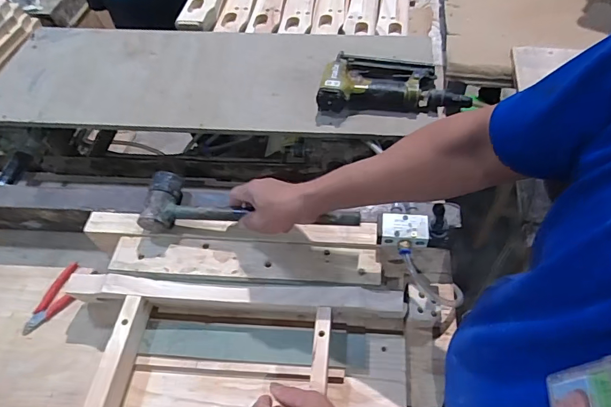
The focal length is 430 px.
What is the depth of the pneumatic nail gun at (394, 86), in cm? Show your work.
Endpoints: (315, 98), (471, 98)
True size ≈ 27.8 cm
Apparent size = 471 - 315 = 156 px
Depth = focal length × true size / apparent size = 430 × 27.8 / 156 = 76.6 cm
